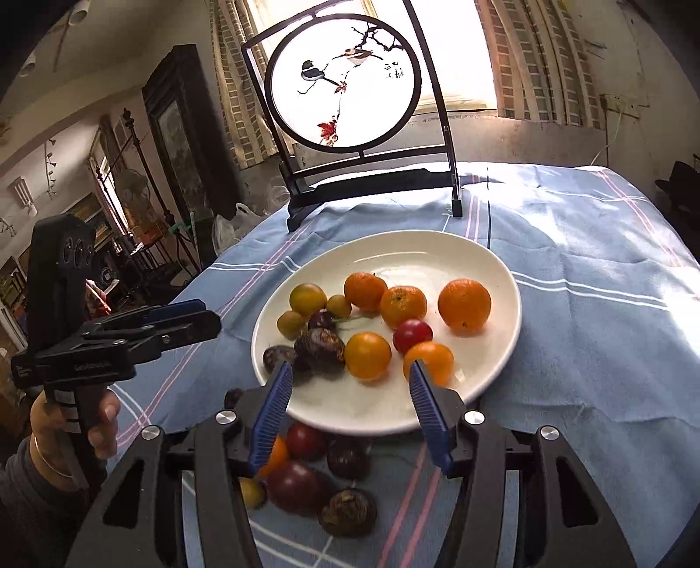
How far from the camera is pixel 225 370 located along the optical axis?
0.892 ft

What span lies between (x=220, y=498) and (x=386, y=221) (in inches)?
18.20

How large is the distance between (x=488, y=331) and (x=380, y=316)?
0.107 m

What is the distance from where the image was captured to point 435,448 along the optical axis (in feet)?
0.253

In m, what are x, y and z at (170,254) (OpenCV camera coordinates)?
(-1.960, -0.472, 2.407)

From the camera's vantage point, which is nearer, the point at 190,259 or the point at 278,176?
the point at 278,176

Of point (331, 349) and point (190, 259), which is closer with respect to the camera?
point (331, 349)

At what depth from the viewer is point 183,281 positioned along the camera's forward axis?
7.022ft

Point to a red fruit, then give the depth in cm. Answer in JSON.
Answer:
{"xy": [412, 334], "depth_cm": 20.3}

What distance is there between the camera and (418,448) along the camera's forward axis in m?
0.162

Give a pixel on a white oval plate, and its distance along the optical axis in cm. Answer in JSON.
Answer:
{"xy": [438, 258], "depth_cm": 29.6}

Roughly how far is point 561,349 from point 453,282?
0.374ft

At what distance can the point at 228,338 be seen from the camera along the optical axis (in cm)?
30.8

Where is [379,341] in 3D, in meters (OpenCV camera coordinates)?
(0.020, 0.033, 0.197)

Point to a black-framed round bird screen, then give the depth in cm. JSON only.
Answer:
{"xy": [363, 114], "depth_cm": 41.5}

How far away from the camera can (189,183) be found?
1.439 metres

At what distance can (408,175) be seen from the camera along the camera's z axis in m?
0.467

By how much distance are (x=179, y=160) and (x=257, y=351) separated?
1.810 m

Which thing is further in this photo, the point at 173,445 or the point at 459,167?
the point at 459,167

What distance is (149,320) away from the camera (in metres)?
0.184
